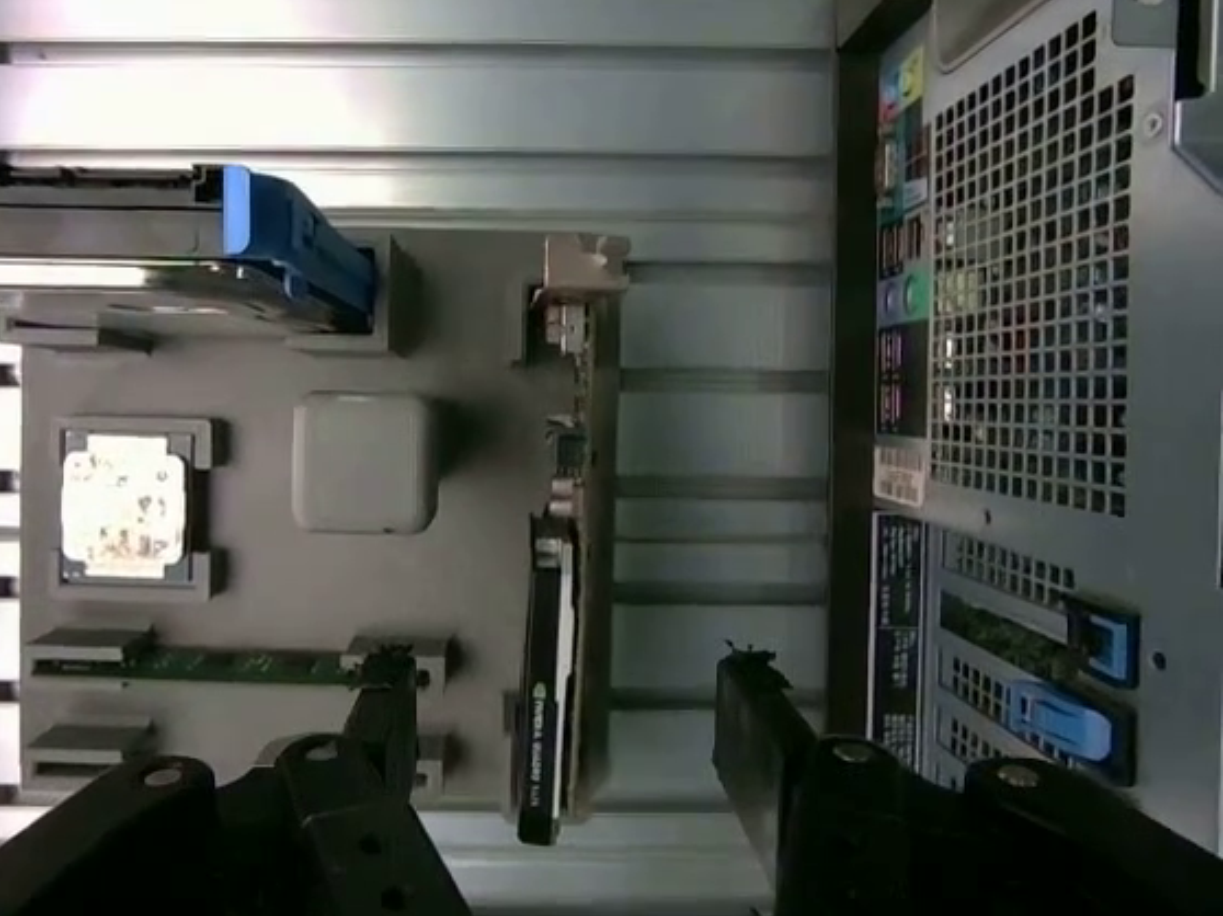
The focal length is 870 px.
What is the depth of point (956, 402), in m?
0.246
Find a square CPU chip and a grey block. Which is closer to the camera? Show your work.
Square CPU chip: at (126, 505), depth ~ 29.9 cm
Grey block: at (362, 461), depth ~ 17.4 cm
Compare the depths: 17.4 < 29.9
Answer: grey block
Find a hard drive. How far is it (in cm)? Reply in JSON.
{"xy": [108, 231], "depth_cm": 16.4}
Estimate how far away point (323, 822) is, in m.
0.087
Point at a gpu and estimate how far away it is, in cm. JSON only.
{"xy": [557, 605], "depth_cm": 24.0}
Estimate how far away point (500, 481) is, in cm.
31.6
